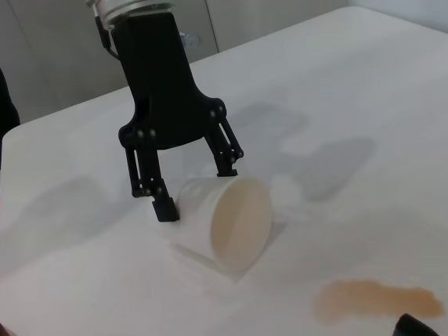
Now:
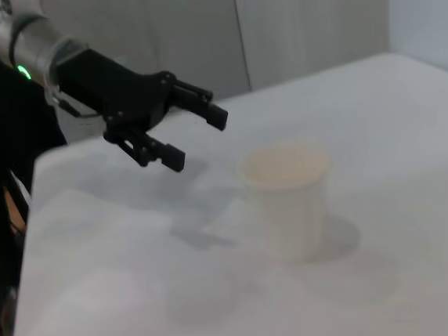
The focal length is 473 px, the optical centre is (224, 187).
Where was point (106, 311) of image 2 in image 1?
[84, 273]
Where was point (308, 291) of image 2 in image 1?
[275, 237]
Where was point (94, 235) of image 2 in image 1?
[67, 203]
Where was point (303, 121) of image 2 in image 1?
[266, 77]
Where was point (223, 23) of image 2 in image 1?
out of view
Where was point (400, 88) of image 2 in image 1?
[359, 38]
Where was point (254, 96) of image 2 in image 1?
[218, 56]
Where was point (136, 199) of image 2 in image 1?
[106, 166]
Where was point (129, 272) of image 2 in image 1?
[104, 235]
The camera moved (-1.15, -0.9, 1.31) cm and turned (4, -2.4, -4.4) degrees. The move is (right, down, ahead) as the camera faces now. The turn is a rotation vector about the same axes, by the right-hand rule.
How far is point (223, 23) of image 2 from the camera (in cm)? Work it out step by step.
Same point in image 1: out of view, so can't triangulate
Depth by eye: about 174.6 cm
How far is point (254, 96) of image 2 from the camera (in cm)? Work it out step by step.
Same point in image 1: (218, 56)
Lens distortion: small
Without the rotation = (218, 56) rotated by (-4, 2.4, 4.4) degrees = (246, 92)
Disparity in x = 246 - 254 = -8 px, too small to triangulate
Depth by eye: about 73.0 cm
